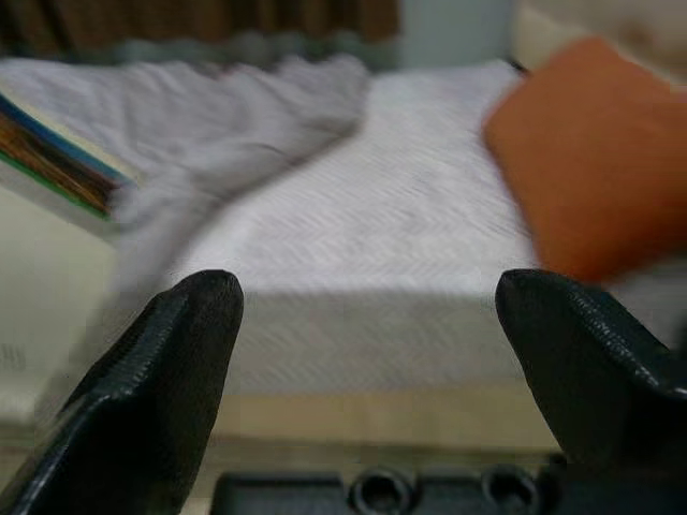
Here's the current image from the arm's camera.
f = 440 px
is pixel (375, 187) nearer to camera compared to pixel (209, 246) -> No.
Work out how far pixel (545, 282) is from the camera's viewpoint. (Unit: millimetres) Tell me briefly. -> I'd estimate 86 mm.
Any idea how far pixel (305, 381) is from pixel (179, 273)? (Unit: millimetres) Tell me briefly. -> That's roughly 233 mm.
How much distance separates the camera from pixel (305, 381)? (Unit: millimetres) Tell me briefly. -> The depth is 631 mm.
